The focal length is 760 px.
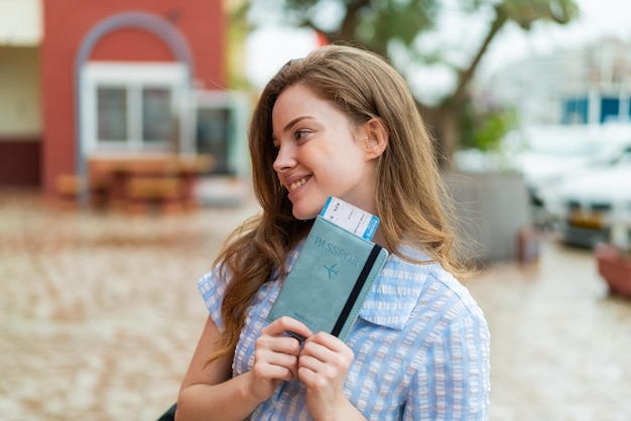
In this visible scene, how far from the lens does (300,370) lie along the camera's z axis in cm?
118

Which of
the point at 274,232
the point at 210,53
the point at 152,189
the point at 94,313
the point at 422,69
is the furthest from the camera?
the point at 210,53

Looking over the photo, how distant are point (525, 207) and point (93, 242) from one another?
5346 millimetres

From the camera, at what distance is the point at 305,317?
1230 mm

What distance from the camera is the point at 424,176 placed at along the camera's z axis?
1416 millimetres

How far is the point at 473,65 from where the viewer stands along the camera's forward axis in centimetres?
814

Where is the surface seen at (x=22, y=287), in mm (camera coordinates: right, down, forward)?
(-2623, 691, 6812)

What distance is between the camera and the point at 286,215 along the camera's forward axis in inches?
61.3

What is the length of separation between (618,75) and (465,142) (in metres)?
3.73

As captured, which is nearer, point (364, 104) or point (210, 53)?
point (364, 104)

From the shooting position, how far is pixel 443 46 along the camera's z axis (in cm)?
979

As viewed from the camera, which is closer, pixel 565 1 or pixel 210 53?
pixel 565 1

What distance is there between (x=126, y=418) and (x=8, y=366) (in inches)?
46.3

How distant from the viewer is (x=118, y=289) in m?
6.85

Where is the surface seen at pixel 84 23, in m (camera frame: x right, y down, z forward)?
(-4.69, -3.79, 15.43)

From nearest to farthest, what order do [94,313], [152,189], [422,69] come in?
[94,313] < [422,69] < [152,189]

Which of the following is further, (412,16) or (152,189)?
(152,189)

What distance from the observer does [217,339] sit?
1.47 m

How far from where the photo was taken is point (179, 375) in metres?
4.39

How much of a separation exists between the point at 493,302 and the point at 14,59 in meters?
15.5

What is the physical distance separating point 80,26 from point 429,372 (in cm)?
1552

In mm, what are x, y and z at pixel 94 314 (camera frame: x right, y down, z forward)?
(-1690, 797, 5809)

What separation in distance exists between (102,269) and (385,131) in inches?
270
